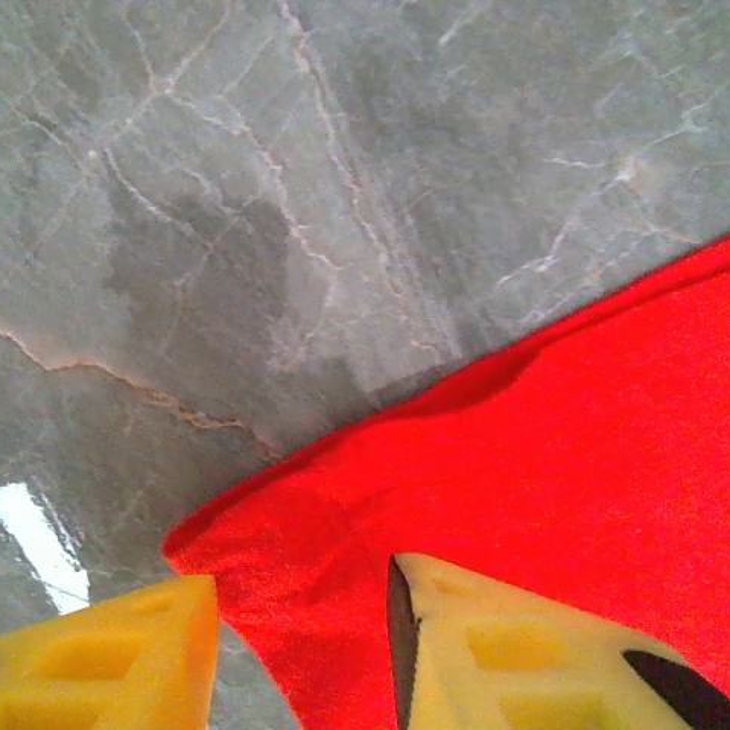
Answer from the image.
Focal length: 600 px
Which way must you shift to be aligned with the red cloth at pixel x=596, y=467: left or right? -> Right, I think.
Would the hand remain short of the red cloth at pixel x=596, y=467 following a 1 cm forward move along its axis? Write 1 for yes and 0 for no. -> 1
